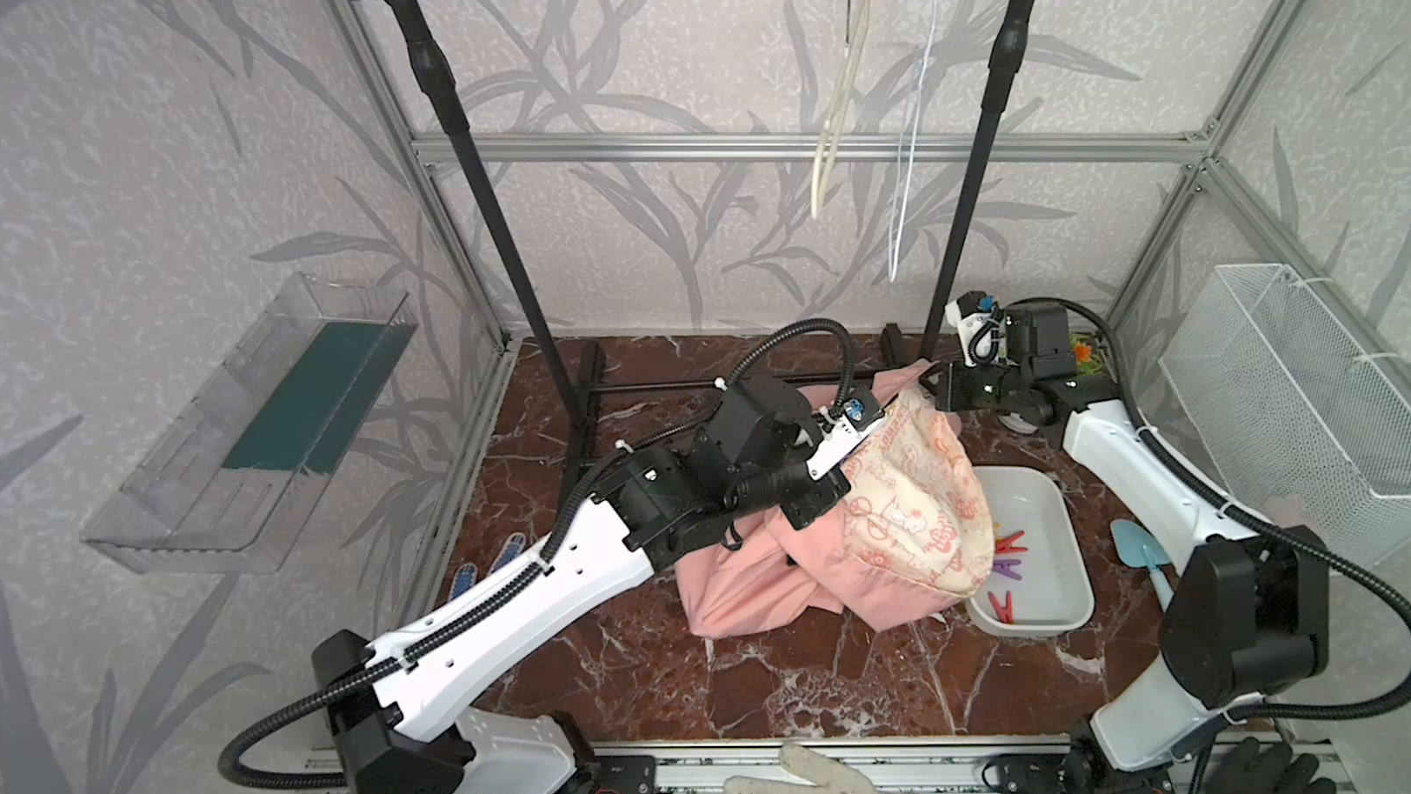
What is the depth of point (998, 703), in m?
0.82
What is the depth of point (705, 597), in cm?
70.0
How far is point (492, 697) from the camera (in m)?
0.82
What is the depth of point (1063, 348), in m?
0.68
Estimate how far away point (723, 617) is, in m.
0.73
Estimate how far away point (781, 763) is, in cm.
76.9
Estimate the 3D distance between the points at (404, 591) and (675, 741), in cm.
48.7
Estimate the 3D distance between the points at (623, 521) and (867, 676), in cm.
52.4
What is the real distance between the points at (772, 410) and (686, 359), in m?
0.73
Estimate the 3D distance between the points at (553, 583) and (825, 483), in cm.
25.6
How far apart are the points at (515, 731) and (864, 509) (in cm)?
42.7
